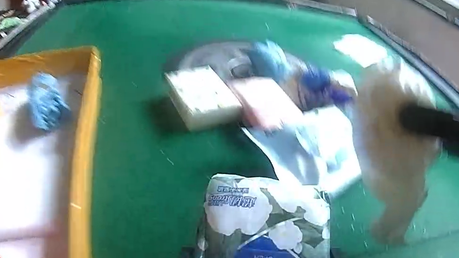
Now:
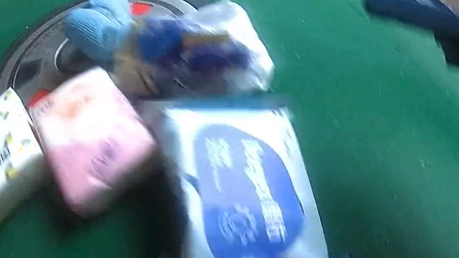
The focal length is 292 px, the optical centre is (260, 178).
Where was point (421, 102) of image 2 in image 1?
[442, 158]
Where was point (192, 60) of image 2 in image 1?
[330, 93]
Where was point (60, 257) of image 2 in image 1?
[234, 160]
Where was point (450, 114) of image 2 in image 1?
out of view
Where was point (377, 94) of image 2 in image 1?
hidden
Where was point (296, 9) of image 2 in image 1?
hidden
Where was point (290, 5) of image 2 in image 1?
hidden
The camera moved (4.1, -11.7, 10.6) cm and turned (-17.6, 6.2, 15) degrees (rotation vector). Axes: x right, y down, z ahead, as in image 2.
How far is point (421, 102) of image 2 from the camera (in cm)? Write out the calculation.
Match in image 1: (442, 158)
Lens distortion: too large to triangulate
Depth by eye ≈ 20.6 cm
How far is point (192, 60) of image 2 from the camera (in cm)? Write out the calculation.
Match in image 1: (330, 93)
Lens distortion: too large to triangulate
Depth by eye ≈ 13.6 cm
